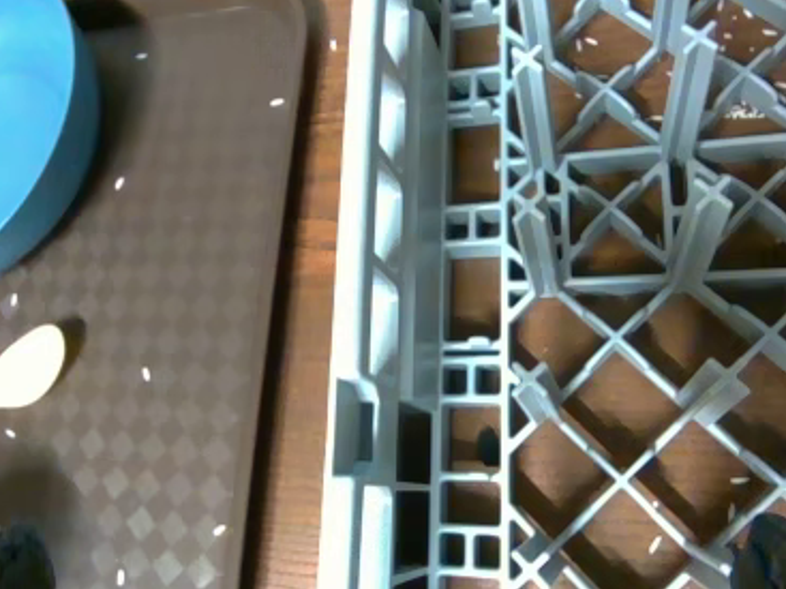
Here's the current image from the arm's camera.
To slide the dark brown serving tray at column 118, row 463 to the nearest side edge of the photo, which way should it move, left or right?
=> left
If the dark brown serving tray at column 118, row 463 were pushed a little toward the left edge of the frame, would it get farther from the centre?
=> yes
